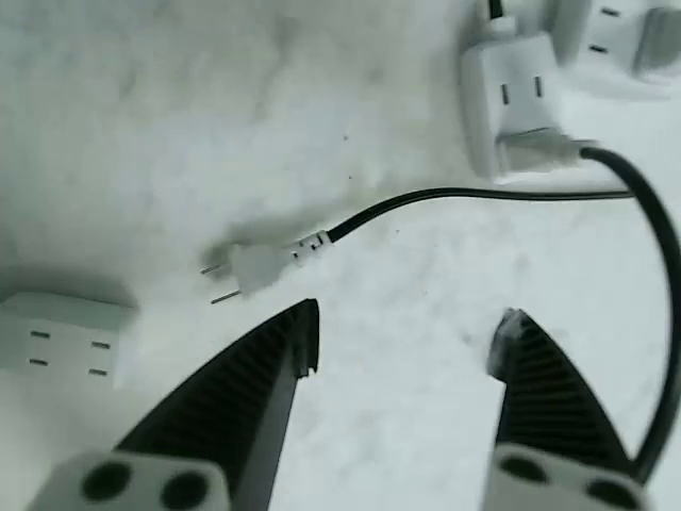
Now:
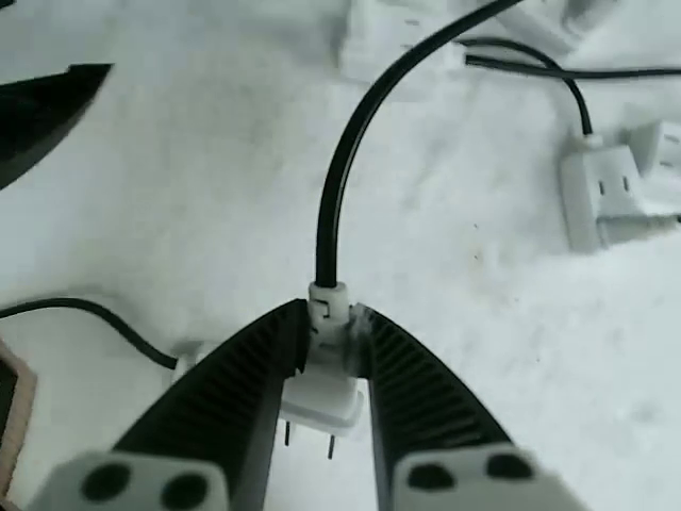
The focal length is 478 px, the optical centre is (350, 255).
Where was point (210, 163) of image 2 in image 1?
out of view
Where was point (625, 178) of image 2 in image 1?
[538, 79]
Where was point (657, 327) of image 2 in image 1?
[570, 258]
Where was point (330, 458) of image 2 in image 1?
hidden
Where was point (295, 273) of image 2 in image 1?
[125, 212]
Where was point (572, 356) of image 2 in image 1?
[468, 294]
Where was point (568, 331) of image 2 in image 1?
[464, 267]
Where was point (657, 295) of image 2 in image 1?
[574, 221]
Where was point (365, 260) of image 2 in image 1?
[213, 193]
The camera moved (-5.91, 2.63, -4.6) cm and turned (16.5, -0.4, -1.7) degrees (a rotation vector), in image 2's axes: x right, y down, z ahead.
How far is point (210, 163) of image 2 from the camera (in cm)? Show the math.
Match in image 1: out of view, so can't triangulate
Depth by eye ≈ 22.8 cm
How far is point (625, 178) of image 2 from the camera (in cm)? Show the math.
Match in image 1: (538, 79)
Lens distortion: small
Corrected for the turn = (538, 79) rotated by (-16.5, 0.4, 1.7) degrees = (534, 229)
Shift in x = 534 − 625 = -91 px
Pixels from centre = 534 − 350 = 184 px
Depth = (focal length × move right − pixels from centre × move ahead) ÷ shift = (478 × (-5.91) − 184 × (-4.6)) ÷ (-91) = (-2824.98 − (-846.4)) ÷ (-91) = -1978.58 ÷ (-91) = 21.7 cm
